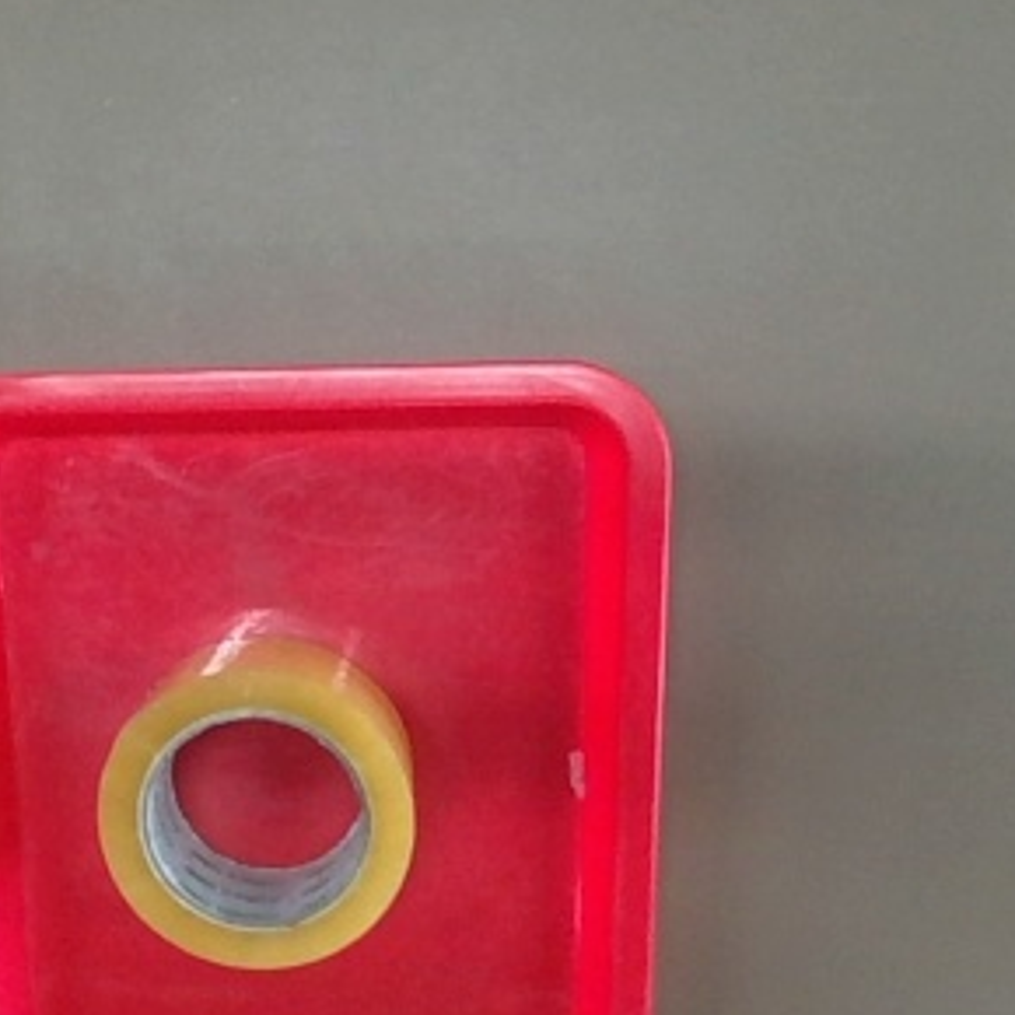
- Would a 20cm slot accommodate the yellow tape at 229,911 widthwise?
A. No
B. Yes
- B. Yes
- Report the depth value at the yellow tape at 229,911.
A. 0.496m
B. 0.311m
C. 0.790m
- A. 0.496m
